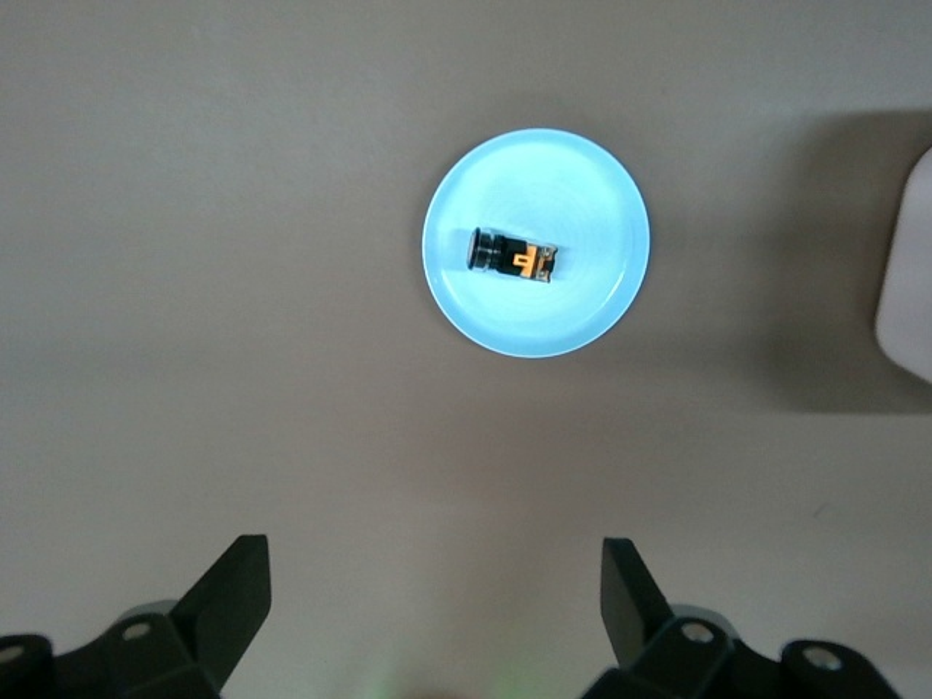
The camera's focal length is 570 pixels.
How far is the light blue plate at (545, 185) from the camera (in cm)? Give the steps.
Physical size ≈ 18.6 cm
Opposite edges: (535, 130), (535, 357)
Apparent size = 357 - 130 = 227 px
Depth = focal length × physical size / apparent size = 570 × 18.6 / 227 = 46.7 cm
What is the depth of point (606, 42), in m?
0.432
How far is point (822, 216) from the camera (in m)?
0.467
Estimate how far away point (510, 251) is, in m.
0.442
